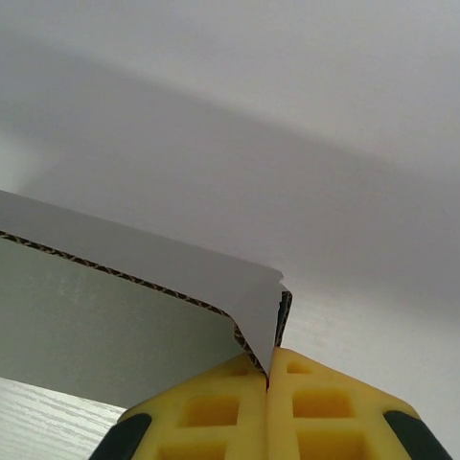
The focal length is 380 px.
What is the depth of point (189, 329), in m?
0.203
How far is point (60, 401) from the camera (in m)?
0.196
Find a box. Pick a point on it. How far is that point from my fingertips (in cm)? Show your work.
Where the fingertips would meet: at (264, 371), depth ≈ 9.4 cm
Box: at (77, 304), depth ≈ 20.0 cm
Forward = object depth − fingertip depth = 20.0 − 9.4 = 10.6 cm
Right of the fingertips ≈ -10.0 cm
Down from the fingertips ≈ 0.5 cm
Distance = √(forward² + right² + down²) = √(10.6² + (-10.0)² + 0.5²) = 14.6 cm
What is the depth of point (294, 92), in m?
0.225
